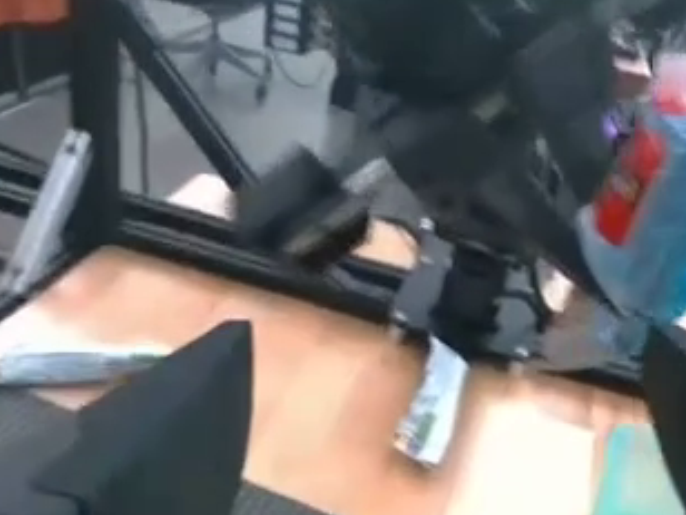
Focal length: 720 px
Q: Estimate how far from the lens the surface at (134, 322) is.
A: 59.8 centimeters
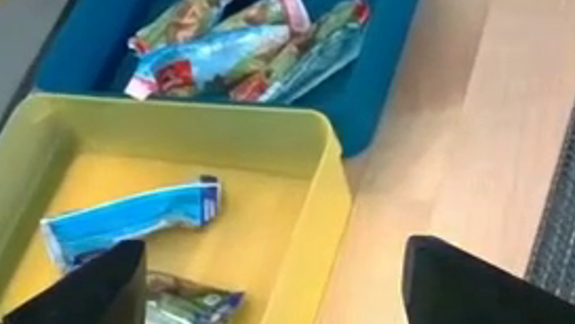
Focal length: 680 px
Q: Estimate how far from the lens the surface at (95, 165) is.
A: 51.8 centimeters
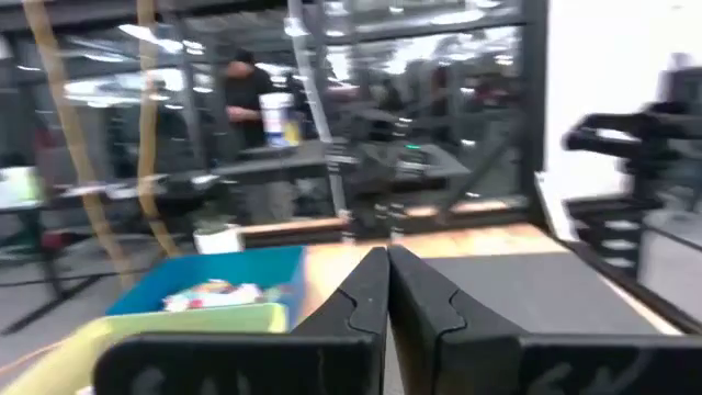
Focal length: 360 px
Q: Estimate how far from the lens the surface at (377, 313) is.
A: 6.5 centimeters
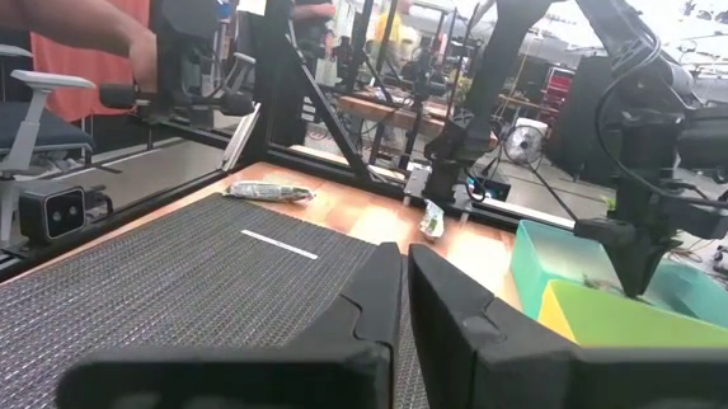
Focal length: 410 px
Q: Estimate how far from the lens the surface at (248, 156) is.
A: 75.9 centimeters
